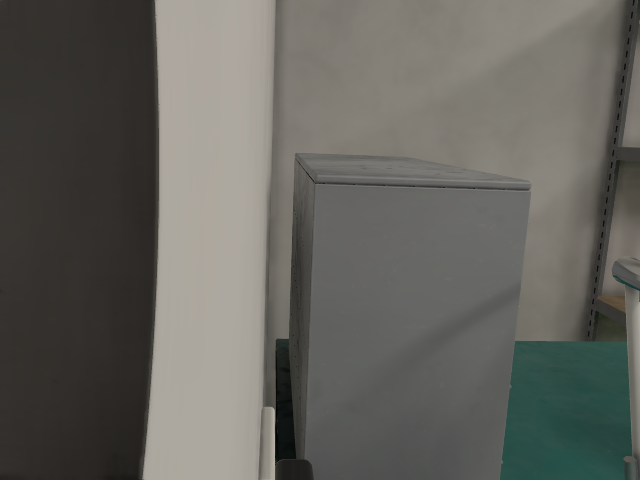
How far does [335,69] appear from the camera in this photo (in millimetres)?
1721

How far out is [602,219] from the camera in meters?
1.856

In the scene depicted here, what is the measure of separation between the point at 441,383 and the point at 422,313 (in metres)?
0.067

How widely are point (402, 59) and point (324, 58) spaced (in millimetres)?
240

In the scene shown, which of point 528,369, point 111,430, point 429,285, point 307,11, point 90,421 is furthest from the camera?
point 307,11

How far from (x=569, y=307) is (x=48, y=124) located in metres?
1.957

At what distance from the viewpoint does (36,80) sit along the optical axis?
0.247m

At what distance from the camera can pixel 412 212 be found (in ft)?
1.510

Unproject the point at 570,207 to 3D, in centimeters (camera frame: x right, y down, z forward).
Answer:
(82.7, -10.7, 186.4)

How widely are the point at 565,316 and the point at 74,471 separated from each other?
1.904 m

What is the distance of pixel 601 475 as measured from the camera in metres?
0.611

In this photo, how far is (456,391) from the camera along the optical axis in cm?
49.4

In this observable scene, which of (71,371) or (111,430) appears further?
(111,430)

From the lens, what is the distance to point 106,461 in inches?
14.55

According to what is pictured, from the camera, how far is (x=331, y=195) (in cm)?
45.2

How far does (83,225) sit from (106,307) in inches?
2.77

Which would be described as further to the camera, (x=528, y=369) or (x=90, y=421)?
(x=528, y=369)

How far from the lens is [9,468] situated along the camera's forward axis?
0.230 metres

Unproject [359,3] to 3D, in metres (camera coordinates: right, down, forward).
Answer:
(0.118, -0.708, 1.690)

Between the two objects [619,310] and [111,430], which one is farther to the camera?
[619,310]

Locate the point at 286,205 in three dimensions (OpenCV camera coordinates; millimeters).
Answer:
(-106, -109, 1788)

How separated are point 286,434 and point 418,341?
265 mm

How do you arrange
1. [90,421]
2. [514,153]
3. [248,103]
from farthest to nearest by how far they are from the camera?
[514,153], [90,421], [248,103]
